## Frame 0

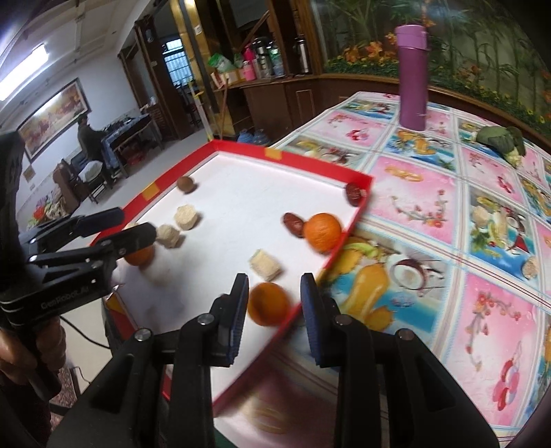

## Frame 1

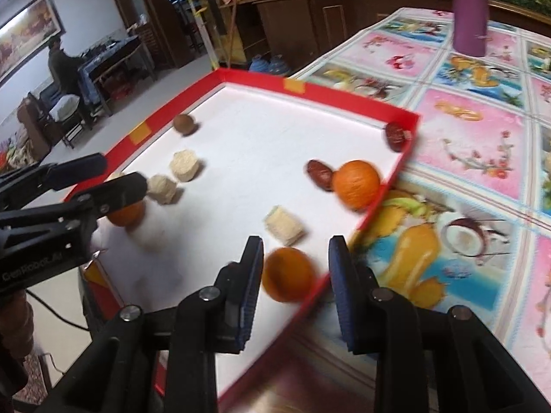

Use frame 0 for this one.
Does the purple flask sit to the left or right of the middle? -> right
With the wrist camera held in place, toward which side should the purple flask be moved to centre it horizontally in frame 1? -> left
